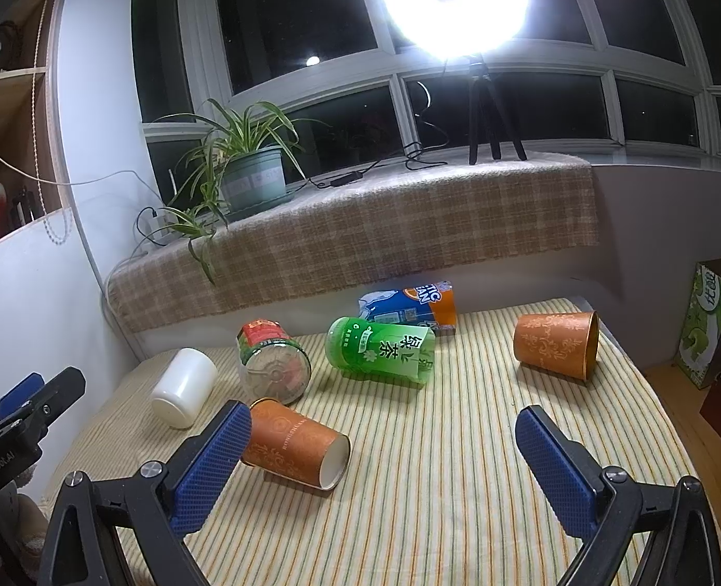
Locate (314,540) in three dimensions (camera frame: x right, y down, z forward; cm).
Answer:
(-4.1, 19.7, 20.0)

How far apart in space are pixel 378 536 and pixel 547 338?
238 mm

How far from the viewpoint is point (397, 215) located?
427mm

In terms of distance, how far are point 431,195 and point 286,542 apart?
0.426m

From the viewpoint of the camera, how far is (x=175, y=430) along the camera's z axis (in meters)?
0.360

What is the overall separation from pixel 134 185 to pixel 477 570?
99.5 cm

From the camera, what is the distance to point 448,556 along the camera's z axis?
16.3cm

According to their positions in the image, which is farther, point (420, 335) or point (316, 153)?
point (316, 153)

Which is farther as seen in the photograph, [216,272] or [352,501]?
[216,272]

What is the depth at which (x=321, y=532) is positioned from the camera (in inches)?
8.07

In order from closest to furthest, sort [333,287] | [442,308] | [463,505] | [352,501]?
[463,505]
[352,501]
[442,308]
[333,287]

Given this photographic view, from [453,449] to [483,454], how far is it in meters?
0.029

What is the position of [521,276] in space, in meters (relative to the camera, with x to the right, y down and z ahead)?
(0.242, -0.028, 0.442)

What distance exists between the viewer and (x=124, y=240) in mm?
637

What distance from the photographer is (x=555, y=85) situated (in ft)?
2.929

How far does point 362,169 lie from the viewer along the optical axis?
1104 mm

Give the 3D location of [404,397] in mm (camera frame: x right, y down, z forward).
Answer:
(47, 113, 334)

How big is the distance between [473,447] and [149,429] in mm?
436

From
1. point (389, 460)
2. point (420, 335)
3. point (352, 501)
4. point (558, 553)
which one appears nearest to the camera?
point (558, 553)

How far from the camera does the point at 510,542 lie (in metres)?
0.156

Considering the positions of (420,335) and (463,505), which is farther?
(420,335)

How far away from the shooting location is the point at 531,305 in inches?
16.59

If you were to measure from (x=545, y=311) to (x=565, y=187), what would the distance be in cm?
18.4
